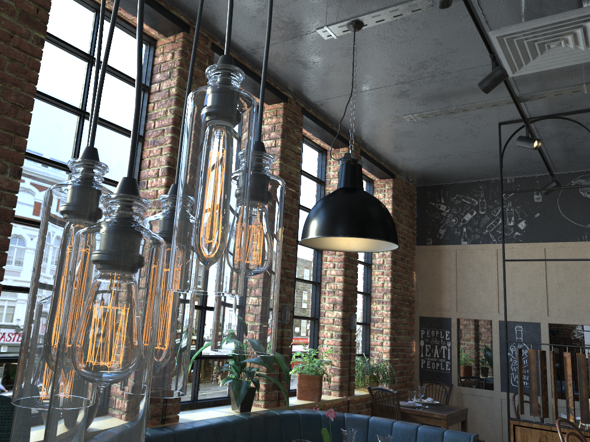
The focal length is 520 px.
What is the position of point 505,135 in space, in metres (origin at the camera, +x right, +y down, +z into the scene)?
(1.98, -0.81, 5.12)

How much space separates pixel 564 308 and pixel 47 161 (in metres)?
5.42

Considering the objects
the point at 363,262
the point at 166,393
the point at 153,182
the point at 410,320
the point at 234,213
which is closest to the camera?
the point at 234,213

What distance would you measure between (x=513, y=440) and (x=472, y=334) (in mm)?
2061

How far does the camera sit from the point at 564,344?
581cm

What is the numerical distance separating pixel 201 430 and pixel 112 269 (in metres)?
2.84

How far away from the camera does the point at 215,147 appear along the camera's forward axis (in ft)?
1.72

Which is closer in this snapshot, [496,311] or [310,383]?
[310,383]

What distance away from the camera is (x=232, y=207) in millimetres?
520

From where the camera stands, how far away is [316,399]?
4.40 m

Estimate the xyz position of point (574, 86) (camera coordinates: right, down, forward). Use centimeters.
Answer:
(193, -94, 380)

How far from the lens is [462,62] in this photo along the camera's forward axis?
12.4 ft

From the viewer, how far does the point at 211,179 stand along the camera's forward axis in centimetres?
52

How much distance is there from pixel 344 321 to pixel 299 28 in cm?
275

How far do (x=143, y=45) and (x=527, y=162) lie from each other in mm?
4361

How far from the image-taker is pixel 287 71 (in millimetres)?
3984

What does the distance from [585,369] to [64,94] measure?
414 centimetres

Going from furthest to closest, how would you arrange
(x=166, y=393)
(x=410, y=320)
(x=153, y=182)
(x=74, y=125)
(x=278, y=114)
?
(x=410, y=320), (x=278, y=114), (x=153, y=182), (x=74, y=125), (x=166, y=393)

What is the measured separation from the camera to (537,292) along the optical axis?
19.8ft

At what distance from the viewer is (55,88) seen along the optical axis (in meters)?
2.74

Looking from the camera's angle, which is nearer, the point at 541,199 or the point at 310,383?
the point at 310,383

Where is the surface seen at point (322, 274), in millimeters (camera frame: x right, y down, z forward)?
(267, 523, 5143)

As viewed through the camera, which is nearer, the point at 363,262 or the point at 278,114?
the point at 278,114
